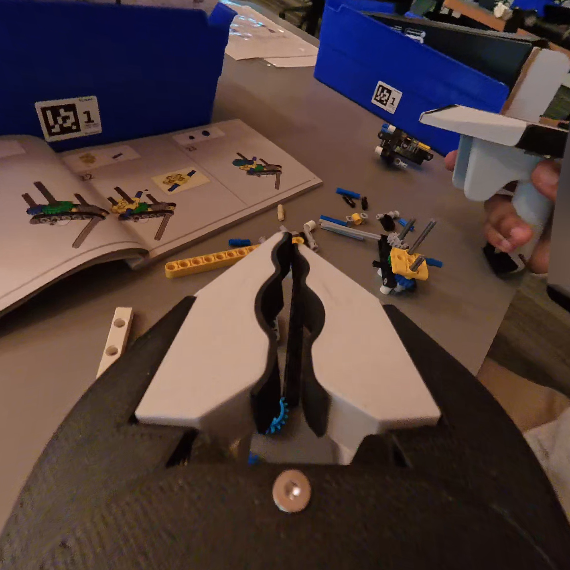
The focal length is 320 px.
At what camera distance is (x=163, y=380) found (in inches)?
2.90

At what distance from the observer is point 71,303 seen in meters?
0.18

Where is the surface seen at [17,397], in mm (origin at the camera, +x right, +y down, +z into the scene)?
(-119, 49, 153)

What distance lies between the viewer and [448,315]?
249 mm

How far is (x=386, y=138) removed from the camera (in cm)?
37.8

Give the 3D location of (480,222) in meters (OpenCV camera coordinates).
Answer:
(0.219, -0.071, 0.347)

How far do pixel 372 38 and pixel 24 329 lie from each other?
1.623ft

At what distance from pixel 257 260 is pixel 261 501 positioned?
76 millimetres

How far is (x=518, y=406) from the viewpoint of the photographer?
0.22m

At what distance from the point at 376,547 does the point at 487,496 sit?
0.02 m

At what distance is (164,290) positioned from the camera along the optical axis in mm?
204

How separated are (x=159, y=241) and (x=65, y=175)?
72 millimetres

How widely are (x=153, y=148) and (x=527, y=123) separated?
28.5cm

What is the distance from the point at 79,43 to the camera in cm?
20.5

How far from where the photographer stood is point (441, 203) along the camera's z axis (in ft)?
1.16

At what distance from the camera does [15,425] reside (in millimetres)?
146

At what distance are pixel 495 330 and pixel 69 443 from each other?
278mm

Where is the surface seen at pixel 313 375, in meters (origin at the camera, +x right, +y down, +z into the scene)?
(0.007, 0.021, 0.077)
